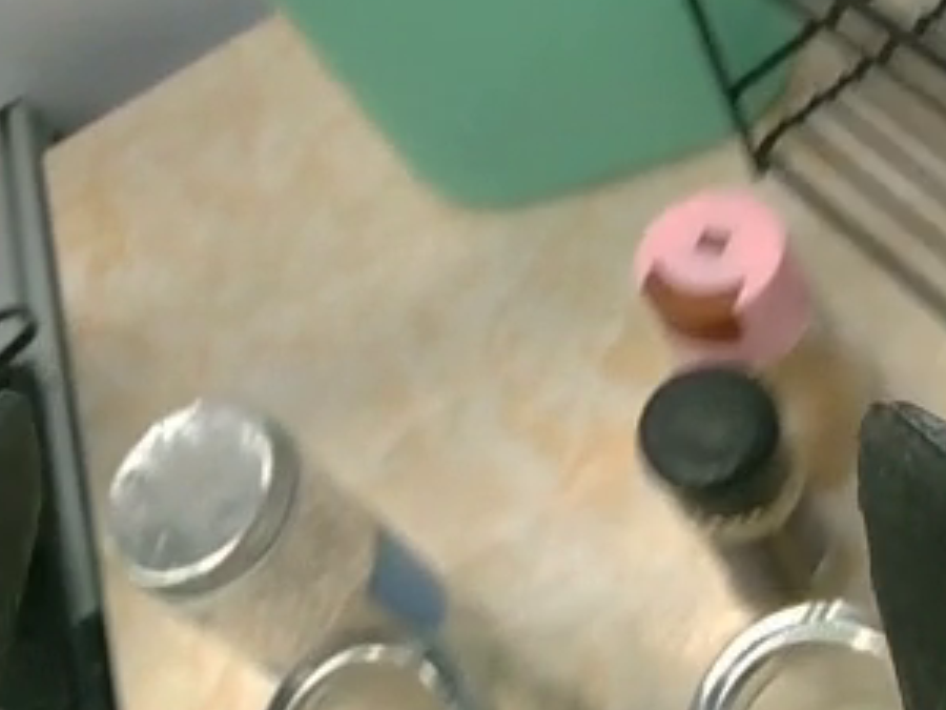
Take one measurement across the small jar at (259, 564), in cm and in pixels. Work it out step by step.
Actual size ≈ 5.4 cm
Edges: (200, 627), (337, 483)
Size in the image = sqrt((337 - 200)^2 + (627 - 483)^2) = 199 px
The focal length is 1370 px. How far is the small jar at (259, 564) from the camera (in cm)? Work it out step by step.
Distance = focal length * actual size / size in the image = 1370 * 5.4 / 199 = 37.2 cm
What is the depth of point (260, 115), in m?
0.712
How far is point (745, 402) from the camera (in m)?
0.377
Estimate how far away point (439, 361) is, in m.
0.568
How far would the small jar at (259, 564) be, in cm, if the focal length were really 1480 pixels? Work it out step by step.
Distance = focal length * actual size / size in the image = 1480 * 5.4 / 199 = 40.2 cm
